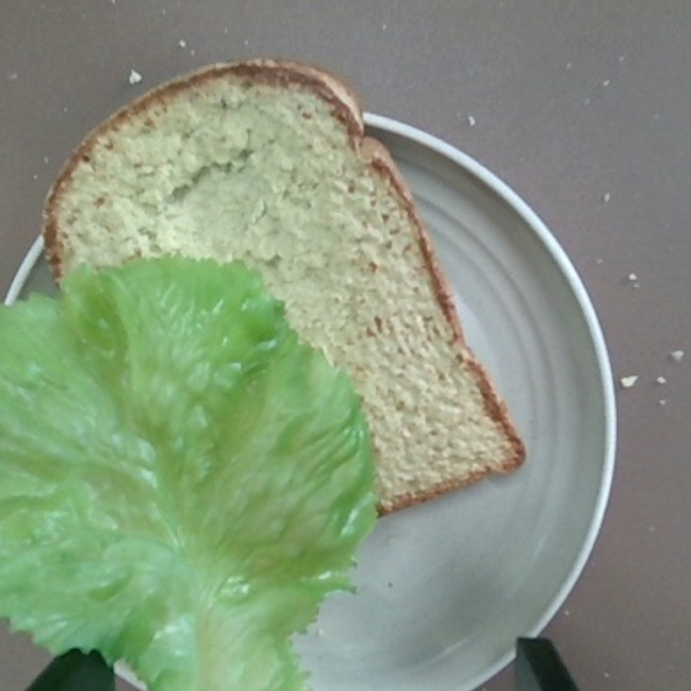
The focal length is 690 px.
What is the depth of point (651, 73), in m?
0.219
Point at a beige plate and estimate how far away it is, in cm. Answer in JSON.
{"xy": [557, 509], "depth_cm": 21.8}
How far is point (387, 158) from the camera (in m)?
0.194
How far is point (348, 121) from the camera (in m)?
0.186
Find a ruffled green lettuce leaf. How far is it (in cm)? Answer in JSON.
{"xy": [151, 456], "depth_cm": 14.1}
